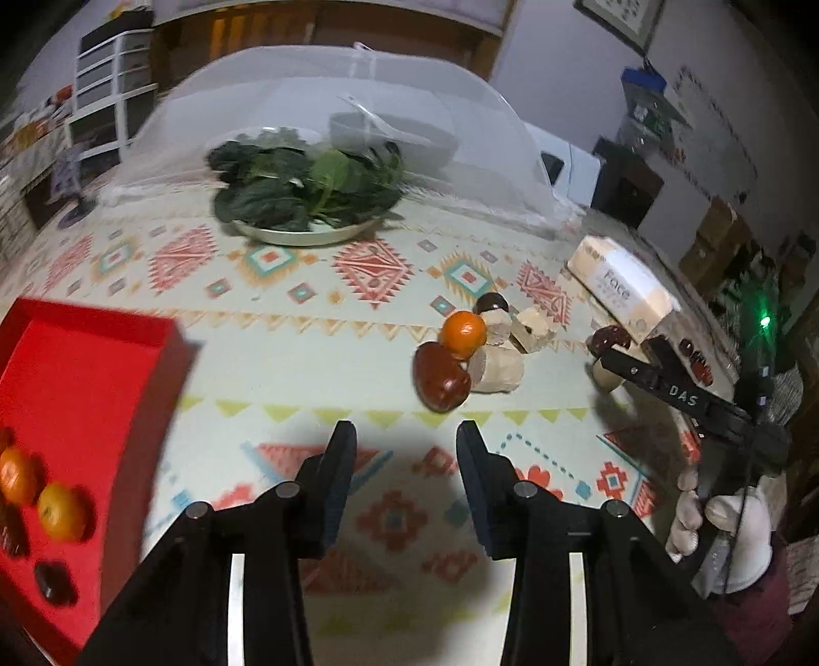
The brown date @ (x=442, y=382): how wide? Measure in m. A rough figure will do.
0.03m
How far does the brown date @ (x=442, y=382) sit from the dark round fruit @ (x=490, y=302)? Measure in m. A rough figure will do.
0.10m
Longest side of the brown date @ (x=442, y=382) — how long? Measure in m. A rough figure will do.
0.04m
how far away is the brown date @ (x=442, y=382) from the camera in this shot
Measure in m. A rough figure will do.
0.18m
